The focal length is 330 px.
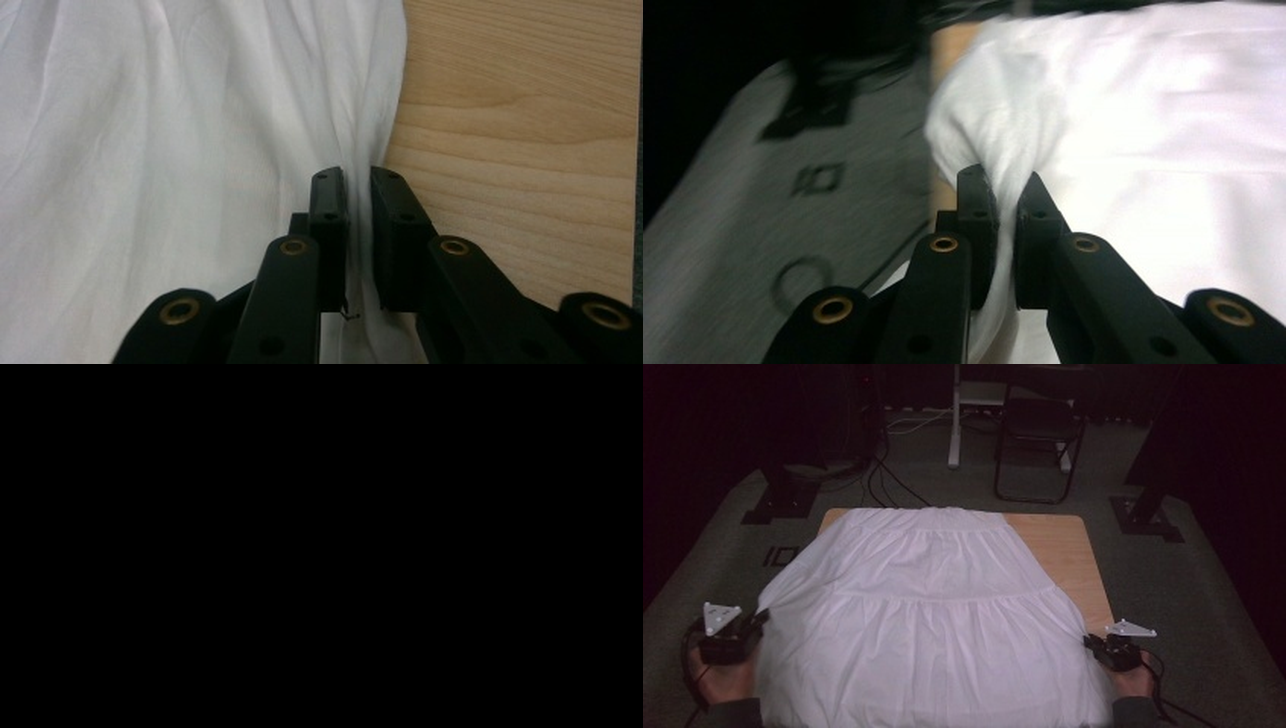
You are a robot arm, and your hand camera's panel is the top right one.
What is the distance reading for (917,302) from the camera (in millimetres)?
57

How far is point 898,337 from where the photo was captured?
0.163ft

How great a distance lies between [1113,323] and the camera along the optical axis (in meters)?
0.05

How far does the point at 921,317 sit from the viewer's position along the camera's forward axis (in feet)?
0.18

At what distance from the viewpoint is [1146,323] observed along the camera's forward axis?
51 millimetres

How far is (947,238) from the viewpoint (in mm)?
76

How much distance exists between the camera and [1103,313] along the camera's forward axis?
53 mm

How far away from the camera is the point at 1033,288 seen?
0.08 metres

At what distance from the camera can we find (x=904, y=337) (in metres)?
0.05
